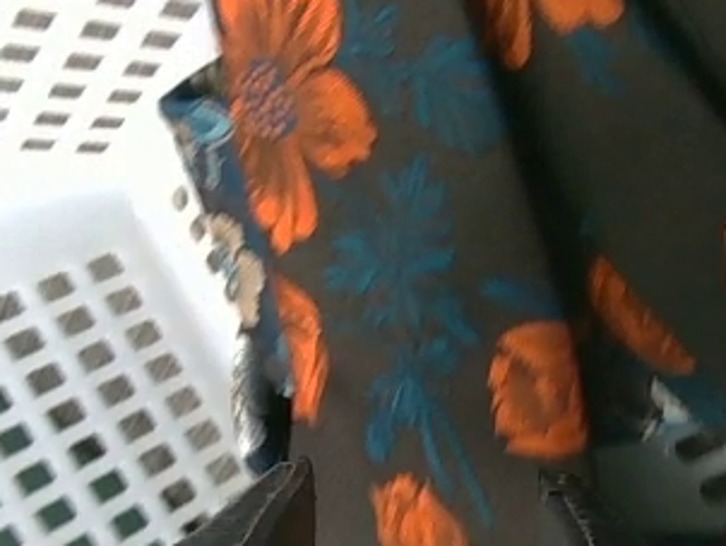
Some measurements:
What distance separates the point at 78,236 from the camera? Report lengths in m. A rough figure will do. Estimated at 0.26 m.
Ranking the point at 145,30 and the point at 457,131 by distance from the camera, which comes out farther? I think the point at 145,30.
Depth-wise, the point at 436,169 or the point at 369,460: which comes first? The point at 436,169 is nearer.
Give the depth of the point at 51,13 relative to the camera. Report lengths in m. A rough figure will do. 0.21 m or so.
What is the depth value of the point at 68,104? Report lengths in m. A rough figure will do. Close to 0.23 m.
